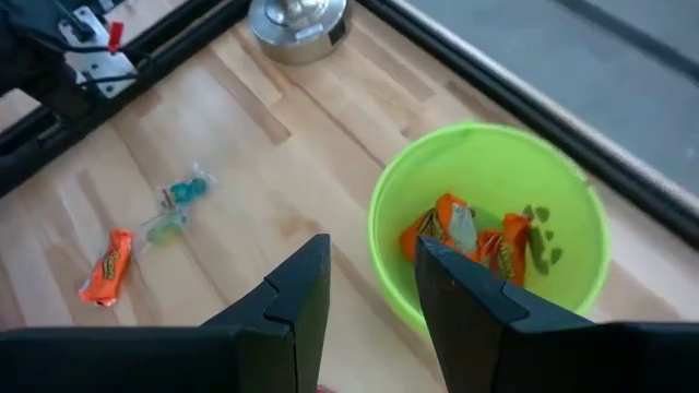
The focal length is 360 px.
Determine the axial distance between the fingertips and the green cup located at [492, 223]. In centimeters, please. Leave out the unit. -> 19.1
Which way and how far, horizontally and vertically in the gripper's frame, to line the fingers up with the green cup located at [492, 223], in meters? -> right: 0.116 / down: 0.078
